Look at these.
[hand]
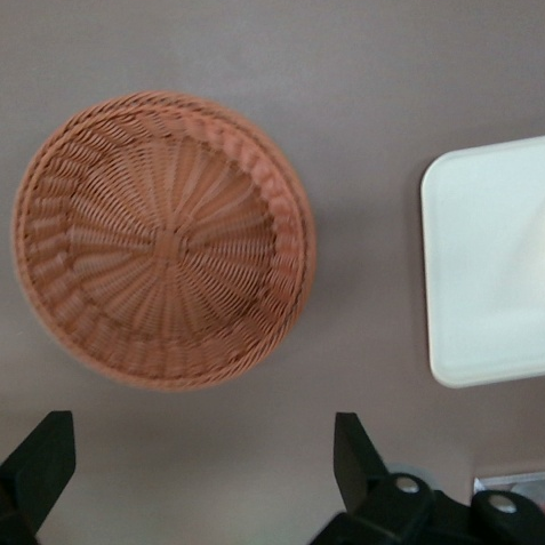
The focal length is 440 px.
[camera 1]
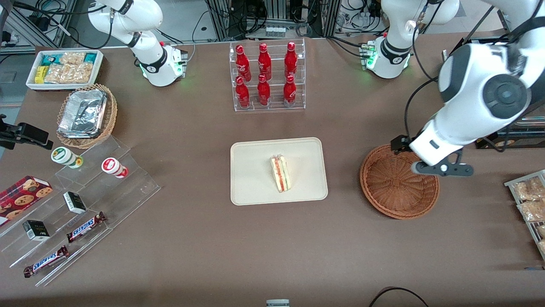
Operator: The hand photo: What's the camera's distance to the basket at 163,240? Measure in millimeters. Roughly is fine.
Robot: 466
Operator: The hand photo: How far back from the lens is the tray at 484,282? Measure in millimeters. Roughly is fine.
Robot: 484
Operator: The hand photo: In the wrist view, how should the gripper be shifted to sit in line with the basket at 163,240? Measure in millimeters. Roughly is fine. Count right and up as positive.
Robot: (-67, 39)
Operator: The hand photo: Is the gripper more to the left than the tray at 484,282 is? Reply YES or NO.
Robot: YES
